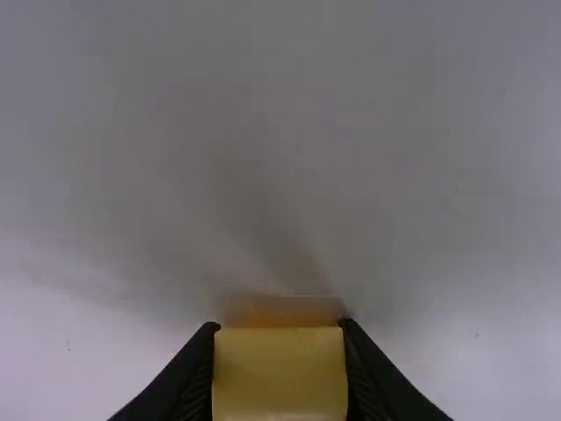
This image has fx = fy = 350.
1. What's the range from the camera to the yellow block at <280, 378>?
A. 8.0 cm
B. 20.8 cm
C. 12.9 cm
A. 8.0 cm
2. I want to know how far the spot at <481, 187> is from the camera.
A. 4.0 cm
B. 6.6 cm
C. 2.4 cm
B. 6.6 cm
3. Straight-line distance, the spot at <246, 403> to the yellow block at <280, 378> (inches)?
0.4 in.
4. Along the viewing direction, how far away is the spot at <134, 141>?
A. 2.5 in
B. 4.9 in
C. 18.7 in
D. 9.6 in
A. 2.5 in
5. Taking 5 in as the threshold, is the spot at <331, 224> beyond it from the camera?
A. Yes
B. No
B. No
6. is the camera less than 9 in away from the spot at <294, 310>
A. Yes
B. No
A. Yes
